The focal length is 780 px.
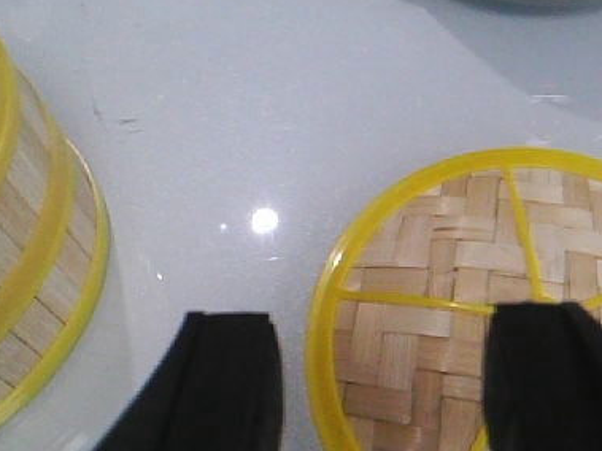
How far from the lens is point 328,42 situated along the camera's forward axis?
50.2 cm

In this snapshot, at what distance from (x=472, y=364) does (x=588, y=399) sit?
266 millimetres

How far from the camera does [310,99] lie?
0.48 m

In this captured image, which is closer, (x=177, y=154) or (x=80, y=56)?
(x=177, y=154)

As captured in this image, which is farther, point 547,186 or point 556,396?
point 547,186

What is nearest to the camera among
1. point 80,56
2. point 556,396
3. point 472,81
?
point 556,396

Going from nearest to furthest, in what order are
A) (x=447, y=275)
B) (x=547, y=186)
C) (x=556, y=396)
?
1. (x=556, y=396)
2. (x=447, y=275)
3. (x=547, y=186)

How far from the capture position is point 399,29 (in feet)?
1.64

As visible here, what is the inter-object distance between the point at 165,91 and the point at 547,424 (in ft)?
1.44

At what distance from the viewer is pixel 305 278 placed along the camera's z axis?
42.1 cm

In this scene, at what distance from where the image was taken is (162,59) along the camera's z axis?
511mm

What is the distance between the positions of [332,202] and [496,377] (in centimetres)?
34.0

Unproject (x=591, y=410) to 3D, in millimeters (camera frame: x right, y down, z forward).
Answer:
(33, 21, 89)

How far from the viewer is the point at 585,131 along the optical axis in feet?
1.45

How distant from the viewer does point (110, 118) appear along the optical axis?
0.49m

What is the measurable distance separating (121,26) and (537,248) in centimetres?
31.8

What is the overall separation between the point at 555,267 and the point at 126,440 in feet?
1.01

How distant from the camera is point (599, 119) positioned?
0.45 metres

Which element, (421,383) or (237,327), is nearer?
(237,327)

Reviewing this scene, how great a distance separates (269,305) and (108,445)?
1.082ft

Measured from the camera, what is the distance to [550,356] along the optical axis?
9.9 cm

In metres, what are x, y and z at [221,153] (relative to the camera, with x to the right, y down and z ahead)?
(-0.047, -0.043, 0.468)

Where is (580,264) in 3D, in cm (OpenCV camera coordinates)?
(13.2, 1.9, 36.4)
